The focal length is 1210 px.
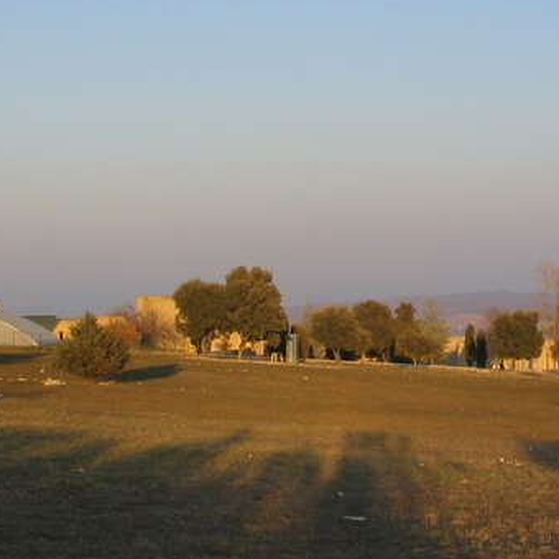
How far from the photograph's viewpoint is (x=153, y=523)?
39.9 ft

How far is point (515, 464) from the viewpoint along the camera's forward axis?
19530 mm

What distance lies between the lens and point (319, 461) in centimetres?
1923

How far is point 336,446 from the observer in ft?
72.8

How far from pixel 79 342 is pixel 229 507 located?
2996 centimetres

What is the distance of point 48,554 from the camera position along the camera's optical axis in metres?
10.2

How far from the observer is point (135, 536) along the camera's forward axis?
37.1 feet

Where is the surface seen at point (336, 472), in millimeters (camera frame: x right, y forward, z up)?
(836, 17803, -2821)

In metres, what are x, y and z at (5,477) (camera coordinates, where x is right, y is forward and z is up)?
(-3.32, 15.09, -2.40)

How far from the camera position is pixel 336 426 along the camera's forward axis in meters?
27.9

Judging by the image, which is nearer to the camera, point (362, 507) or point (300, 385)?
point (362, 507)

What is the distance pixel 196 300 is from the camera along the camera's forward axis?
7965 centimetres

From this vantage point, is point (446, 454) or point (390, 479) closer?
point (390, 479)

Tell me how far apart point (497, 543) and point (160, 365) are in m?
43.8

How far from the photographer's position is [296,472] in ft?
57.2

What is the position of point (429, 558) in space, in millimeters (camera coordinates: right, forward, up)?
(1326, 10694, -2448)

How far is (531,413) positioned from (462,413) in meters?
2.40

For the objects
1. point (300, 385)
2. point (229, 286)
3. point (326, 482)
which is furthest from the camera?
point (229, 286)

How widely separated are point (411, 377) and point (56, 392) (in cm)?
2511

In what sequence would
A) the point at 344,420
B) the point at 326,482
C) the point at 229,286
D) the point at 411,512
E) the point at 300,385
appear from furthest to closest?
the point at 229,286 > the point at 300,385 > the point at 344,420 > the point at 326,482 > the point at 411,512

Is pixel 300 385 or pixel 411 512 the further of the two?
pixel 300 385

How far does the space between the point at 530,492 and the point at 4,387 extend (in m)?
24.8

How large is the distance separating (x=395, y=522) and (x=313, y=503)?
5.19 ft
